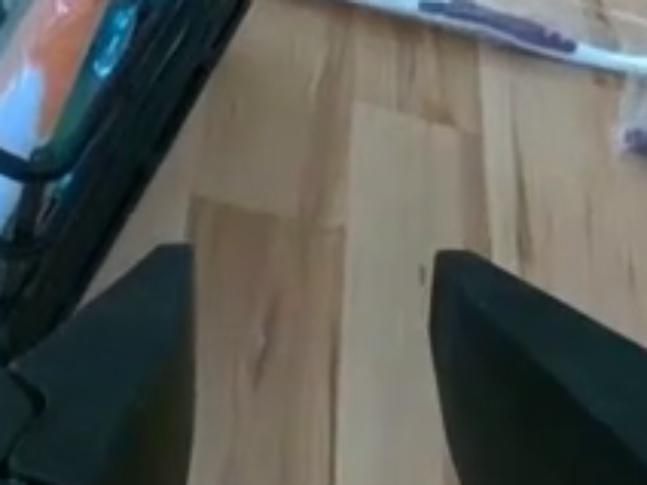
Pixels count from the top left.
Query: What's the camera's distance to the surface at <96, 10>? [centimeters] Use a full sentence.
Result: The camera depth at the surface at <96, 10> is 14.7 cm.
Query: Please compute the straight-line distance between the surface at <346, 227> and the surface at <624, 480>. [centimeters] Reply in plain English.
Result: Straight-line distance, the surface at <346, 227> to the surface at <624, 480>: 20.6 cm.
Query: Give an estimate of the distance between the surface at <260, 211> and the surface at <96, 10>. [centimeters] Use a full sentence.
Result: A straight line from the surface at <260, 211> to the surface at <96, 10> would be 12.3 cm long.
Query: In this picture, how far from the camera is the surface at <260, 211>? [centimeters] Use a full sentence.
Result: The surface at <260, 211> has a depth from the camera of 26.6 cm.
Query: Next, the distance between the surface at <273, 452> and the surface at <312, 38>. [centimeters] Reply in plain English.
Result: Straight-line distance, the surface at <273, 452> to the surface at <312, 38>: 13.5 cm.
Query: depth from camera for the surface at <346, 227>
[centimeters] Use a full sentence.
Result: The z-distance from the camera to the surface at <346, 227> is 27.4 cm.
